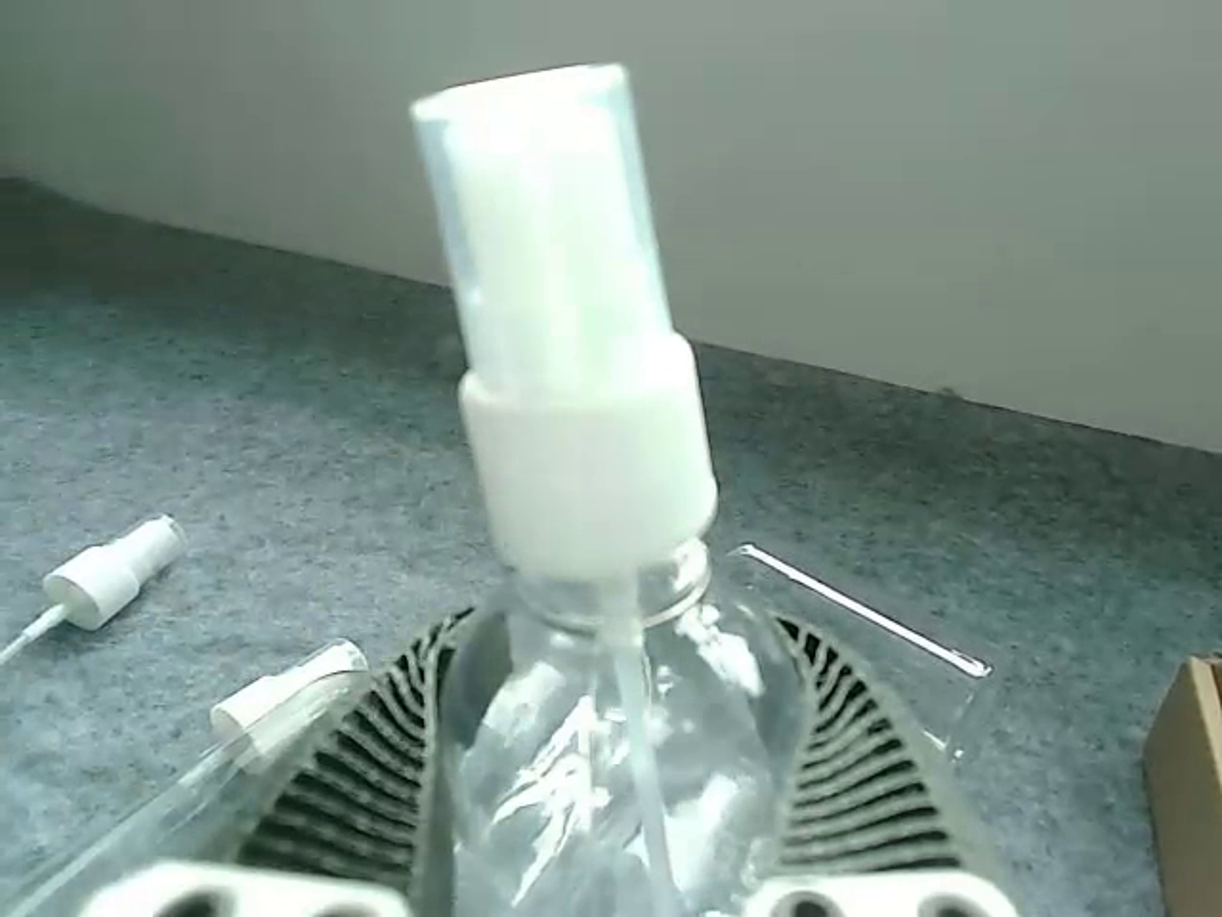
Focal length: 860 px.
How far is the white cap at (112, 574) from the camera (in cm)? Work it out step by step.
Real span: about 5.0 cm
Edges: (64, 607), (180, 529)
Apparent span = sqrt((180 - 64)^2 + (607 - 529)^2) = 140 px
Distance from the camera = focal length * real span / apparent span = 860 * 5.0 / 140 = 30.7 cm
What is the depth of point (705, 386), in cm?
45.1
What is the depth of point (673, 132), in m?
0.44
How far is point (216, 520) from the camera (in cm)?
33.7
